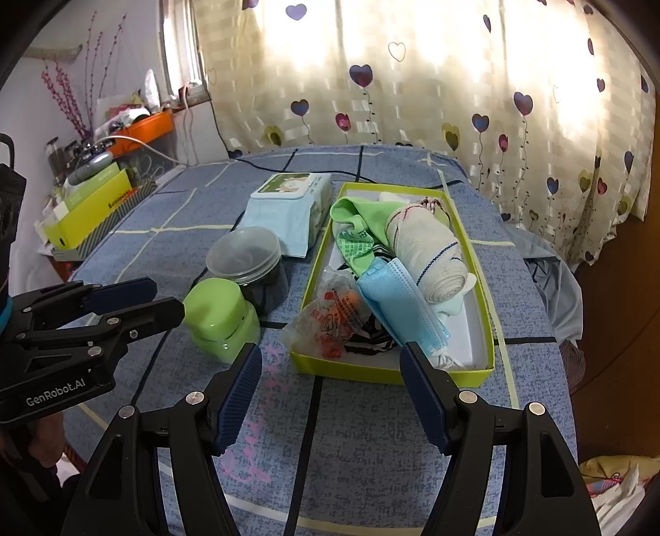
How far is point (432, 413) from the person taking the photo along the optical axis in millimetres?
73

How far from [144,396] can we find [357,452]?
7.62 inches

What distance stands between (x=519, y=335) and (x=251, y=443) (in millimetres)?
255

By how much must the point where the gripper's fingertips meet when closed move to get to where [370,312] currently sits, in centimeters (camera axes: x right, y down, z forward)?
(2.9, -1.3, 5.4)

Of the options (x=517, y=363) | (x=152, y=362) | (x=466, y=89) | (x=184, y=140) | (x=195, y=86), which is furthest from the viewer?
(x=184, y=140)

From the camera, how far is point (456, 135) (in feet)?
1.676

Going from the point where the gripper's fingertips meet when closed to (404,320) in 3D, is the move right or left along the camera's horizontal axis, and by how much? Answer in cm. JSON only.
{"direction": "right", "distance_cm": 5.1}

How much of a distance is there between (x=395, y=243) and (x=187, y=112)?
831 millimetres

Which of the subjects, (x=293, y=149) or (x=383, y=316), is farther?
(x=293, y=149)

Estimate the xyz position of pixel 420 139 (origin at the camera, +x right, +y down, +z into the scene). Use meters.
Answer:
(0.235, -0.363, 0.553)

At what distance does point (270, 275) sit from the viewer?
214 millimetres

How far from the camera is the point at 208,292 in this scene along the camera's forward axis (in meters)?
0.182

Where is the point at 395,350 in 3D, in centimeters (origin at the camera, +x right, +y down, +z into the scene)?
(5.5, 5.8, 20.0)

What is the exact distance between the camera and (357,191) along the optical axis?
36.5 centimetres

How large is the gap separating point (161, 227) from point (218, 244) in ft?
0.869

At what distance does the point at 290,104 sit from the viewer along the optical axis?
0.526 metres

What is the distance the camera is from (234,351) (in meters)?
0.181

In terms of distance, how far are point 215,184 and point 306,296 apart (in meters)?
0.426

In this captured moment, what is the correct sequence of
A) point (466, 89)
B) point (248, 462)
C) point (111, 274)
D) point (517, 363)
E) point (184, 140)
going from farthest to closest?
point (184, 140) > point (466, 89) > point (111, 274) > point (517, 363) > point (248, 462)

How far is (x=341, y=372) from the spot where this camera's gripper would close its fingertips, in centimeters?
5.9

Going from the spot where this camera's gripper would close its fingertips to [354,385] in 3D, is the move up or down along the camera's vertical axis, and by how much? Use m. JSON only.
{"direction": "down", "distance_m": 0.045}

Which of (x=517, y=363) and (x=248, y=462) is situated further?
(x=517, y=363)

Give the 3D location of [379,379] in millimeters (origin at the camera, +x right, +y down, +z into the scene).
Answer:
(38, 74, 178)

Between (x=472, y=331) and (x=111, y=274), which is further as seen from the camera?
(x=111, y=274)

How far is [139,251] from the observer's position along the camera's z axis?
13.38 inches

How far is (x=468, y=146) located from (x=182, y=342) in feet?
2.288

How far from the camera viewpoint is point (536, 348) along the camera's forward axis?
180mm
